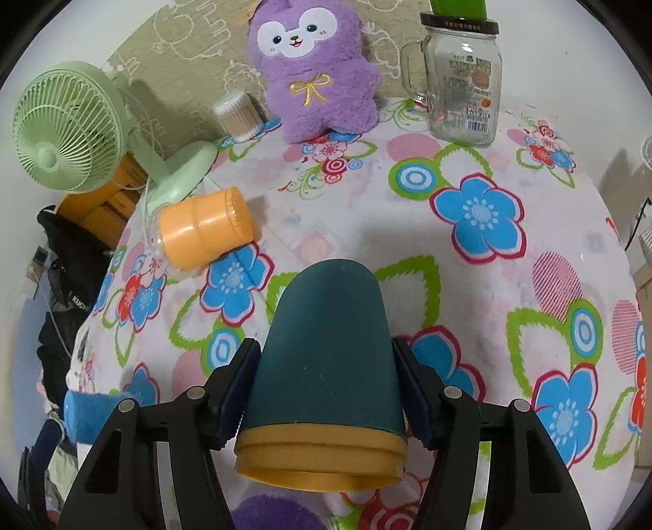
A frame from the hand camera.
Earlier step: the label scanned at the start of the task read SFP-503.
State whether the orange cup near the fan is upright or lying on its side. Lying on its side
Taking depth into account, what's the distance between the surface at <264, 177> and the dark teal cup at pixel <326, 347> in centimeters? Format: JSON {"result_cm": 24.4}
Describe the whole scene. A black gripper reaches over a table covered with a brightly patterned floral cloth, with a dark teal and yellow cup-like object between its jaws. Around the table are a green fan, a purple plush toy, a glass jar with a handle, and several cups lying on their sides. Dark bags or fabric and a wooden item can be seen beyond the left edge of the table.
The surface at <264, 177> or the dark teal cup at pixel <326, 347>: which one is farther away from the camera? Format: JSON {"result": "surface at <264, 177>"}
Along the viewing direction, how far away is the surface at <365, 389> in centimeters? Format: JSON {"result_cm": 7.4}
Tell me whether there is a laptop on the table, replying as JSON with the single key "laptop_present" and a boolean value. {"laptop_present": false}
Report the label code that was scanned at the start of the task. The scanned label code was SFP-503.
